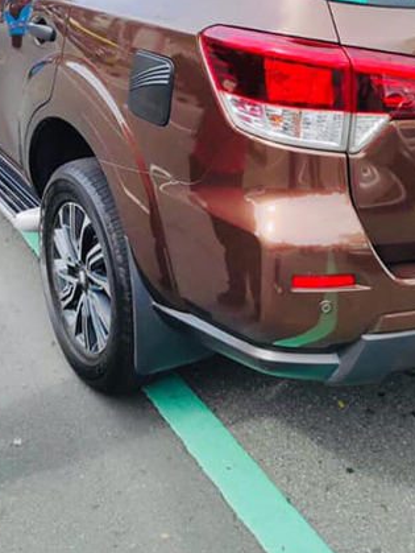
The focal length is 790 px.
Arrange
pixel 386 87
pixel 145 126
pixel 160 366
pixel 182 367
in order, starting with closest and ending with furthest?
1. pixel 386 87
2. pixel 145 126
3. pixel 160 366
4. pixel 182 367

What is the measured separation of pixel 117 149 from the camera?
2406mm

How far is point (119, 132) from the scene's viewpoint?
7.82ft

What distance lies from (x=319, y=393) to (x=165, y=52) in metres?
1.47

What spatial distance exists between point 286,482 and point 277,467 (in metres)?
0.07

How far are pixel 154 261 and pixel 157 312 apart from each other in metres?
0.20

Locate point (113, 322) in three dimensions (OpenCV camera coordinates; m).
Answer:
(-0.31, 0.15, 2.64)

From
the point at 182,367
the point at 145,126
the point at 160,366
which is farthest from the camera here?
the point at 182,367

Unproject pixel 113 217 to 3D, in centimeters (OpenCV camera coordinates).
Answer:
(-31, -20, 258)

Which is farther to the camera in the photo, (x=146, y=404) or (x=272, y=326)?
(x=146, y=404)

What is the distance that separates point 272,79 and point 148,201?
60 cm

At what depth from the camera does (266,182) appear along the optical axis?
1.94 meters

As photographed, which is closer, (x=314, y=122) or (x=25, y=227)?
(x=314, y=122)

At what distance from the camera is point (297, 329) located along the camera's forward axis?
203cm

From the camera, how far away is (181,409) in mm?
2919

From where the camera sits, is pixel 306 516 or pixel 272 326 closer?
pixel 272 326

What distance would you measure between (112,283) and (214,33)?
952 millimetres

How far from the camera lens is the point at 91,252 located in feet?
9.41

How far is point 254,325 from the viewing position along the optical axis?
2070 millimetres

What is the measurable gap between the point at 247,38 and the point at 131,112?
540mm

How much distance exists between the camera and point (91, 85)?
2528mm

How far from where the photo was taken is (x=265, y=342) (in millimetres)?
2100

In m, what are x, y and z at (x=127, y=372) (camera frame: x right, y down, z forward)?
(-0.28, 0.33, 2.78)
